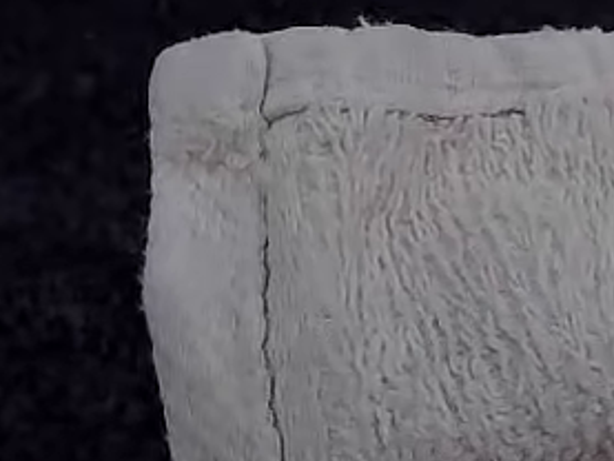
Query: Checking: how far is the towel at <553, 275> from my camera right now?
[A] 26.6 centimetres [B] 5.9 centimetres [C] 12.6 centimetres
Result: [C] 12.6 centimetres
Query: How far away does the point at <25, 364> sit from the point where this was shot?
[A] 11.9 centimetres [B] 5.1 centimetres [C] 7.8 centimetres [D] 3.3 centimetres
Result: [A] 11.9 centimetres
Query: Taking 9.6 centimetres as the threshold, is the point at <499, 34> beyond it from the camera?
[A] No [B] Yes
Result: [B] Yes
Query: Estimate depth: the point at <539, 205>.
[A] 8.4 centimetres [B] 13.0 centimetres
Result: [B] 13.0 centimetres
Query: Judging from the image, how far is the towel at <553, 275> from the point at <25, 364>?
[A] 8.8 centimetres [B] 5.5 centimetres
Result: [B] 5.5 centimetres
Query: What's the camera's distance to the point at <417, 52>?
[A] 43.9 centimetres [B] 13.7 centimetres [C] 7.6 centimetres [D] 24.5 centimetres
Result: [B] 13.7 centimetres
